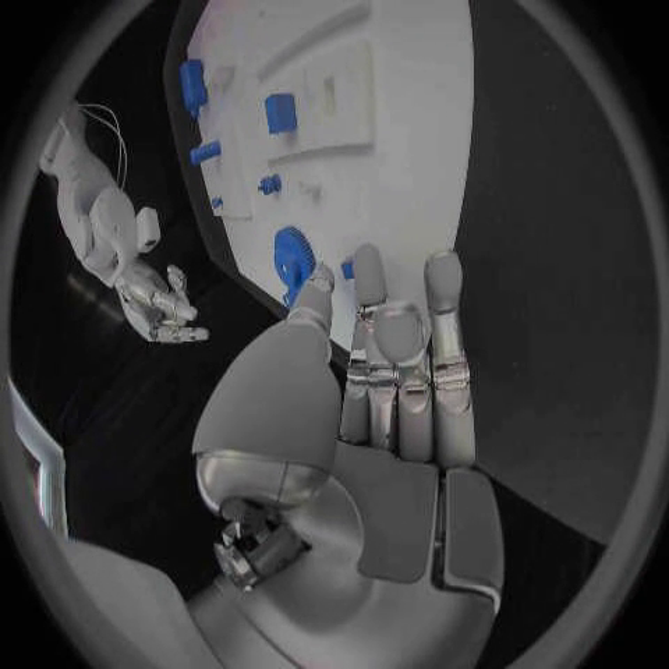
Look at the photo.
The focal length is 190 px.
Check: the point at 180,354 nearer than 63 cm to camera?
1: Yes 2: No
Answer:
2
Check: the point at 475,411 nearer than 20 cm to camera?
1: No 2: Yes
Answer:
2
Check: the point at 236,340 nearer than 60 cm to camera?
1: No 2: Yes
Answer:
1
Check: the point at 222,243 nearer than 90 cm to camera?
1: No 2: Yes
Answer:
2
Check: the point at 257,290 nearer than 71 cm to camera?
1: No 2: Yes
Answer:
2
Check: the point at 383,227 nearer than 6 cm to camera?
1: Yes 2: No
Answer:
2
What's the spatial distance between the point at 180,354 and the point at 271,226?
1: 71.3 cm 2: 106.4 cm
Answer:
2
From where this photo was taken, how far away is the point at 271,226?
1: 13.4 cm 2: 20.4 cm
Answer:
2
